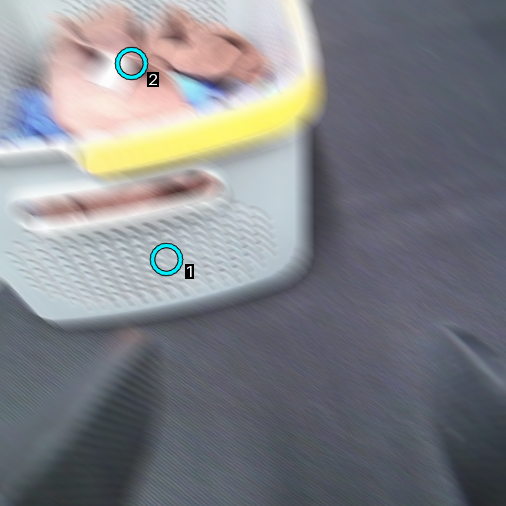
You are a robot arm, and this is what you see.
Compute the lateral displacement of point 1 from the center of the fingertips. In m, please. 0.086m left
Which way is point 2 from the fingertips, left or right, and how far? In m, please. 0.138m left
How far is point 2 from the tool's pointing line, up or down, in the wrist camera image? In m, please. 0.045m up
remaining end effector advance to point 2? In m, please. about 0.389m
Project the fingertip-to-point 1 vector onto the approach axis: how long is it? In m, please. about 0.239m
